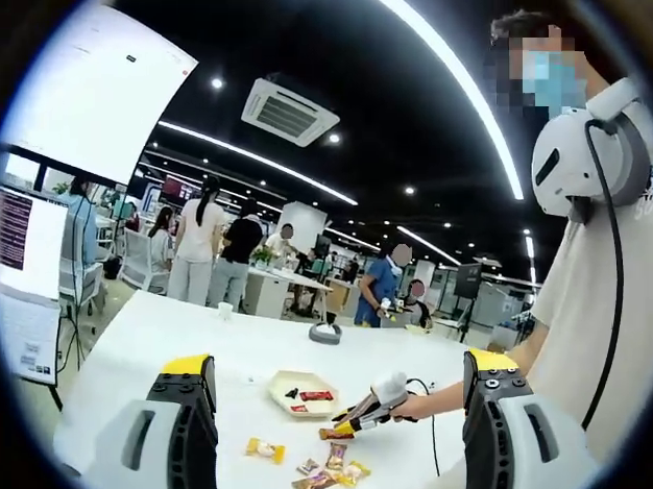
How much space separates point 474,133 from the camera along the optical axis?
1.751 m

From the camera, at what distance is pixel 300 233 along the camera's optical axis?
5.853m

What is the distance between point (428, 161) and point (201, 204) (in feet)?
8.984

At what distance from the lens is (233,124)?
2.848 meters

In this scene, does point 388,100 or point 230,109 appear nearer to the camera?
point 388,100

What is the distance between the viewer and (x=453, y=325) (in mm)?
1846

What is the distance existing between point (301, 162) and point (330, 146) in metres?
0.890

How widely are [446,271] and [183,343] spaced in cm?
570.6

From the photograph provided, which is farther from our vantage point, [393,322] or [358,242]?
[358,242]

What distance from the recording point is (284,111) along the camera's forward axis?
78.09 inches

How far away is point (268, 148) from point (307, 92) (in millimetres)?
1915

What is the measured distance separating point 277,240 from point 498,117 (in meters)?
4.131

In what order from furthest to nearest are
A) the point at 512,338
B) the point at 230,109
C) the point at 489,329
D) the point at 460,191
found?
the point at 489,329 → the point at 512,338 → the point at 460,191 → the point at 230,109

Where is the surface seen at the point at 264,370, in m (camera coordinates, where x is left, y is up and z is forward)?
(0.206, -0.405, 0.612)

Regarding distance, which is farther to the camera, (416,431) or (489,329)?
(489,329)

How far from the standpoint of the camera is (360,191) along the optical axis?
14.266ft

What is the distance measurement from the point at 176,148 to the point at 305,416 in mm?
6150

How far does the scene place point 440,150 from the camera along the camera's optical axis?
2295mm

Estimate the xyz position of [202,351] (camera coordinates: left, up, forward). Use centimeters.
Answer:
(40.8, -34.3, 57.5)

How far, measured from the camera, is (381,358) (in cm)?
98.8

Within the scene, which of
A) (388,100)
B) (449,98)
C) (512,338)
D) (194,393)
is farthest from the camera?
(512,338)

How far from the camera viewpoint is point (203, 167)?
16.798 ft

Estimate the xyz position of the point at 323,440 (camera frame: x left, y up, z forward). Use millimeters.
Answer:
(12, -442, 352)
